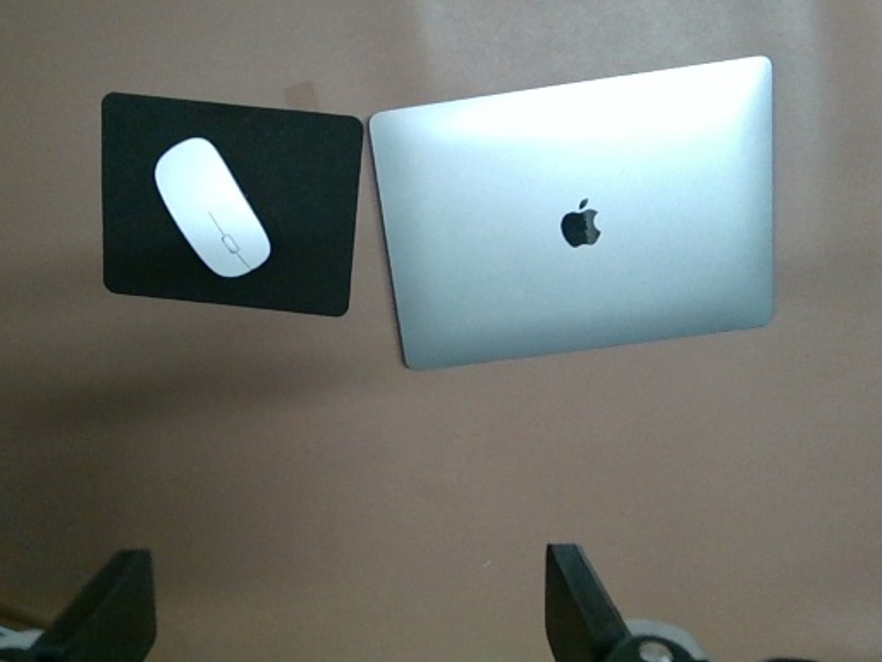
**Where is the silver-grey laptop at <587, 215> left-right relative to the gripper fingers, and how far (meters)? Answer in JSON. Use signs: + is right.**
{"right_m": 0.160}

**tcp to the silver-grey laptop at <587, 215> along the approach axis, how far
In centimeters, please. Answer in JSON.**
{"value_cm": 36.9}

